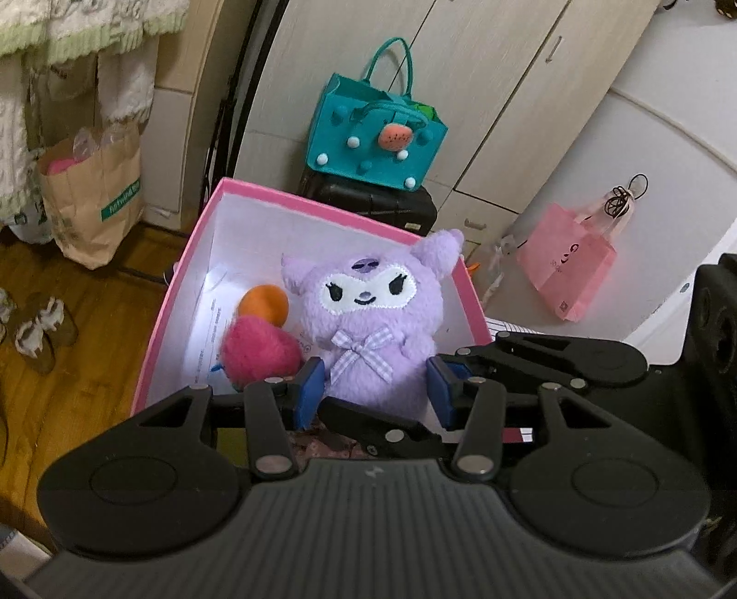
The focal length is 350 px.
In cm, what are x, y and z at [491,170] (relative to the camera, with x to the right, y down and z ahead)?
(39.3, -37.7, 103.5)

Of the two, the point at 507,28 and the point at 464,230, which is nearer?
the point at 507,28

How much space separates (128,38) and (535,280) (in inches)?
50.19

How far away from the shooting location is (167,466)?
0.049m

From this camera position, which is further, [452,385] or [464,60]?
[464,60]

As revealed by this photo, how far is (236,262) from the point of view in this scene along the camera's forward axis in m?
0.266

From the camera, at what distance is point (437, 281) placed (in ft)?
0.567

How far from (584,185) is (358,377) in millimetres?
1138

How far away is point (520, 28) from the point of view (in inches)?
26.48

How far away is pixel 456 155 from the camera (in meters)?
0.974

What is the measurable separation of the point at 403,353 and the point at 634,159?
108.6 cm

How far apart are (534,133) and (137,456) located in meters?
1.178

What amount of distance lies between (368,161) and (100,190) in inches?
25.93

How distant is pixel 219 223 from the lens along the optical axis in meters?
0.237

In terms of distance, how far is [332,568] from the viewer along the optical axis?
0.110 ft

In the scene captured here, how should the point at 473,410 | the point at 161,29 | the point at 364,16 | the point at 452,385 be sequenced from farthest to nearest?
the point at 364,16
the point at 161,29
the point at 452,385
the point at 473,410

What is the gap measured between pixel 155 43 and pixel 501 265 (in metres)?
1.329

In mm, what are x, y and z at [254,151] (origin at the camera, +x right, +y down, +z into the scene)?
(-316, -363, 845)

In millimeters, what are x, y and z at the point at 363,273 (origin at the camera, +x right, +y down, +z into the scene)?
(-4, -6, 168)

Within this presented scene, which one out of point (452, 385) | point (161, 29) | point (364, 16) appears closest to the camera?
point (452, 385)

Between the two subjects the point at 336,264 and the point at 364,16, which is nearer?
the point at 336,264

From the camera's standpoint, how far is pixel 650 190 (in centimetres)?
71.0

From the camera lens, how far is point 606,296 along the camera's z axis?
811mm
